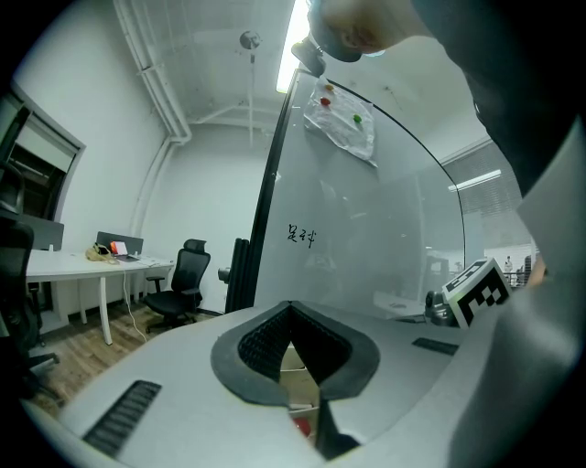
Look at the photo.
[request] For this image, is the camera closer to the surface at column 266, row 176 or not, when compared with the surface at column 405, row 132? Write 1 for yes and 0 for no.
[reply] 1
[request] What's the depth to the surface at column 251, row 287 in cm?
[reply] The camera is 18.8 cm from the surface at column 251, row 287.
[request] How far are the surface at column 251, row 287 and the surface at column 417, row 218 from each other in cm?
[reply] I get 46.5 cm.
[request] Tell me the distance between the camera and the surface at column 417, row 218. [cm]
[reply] It's roughly 32.2 cm from the lens.
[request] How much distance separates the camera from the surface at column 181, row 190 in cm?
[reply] I'd estimate 185.8 cm.
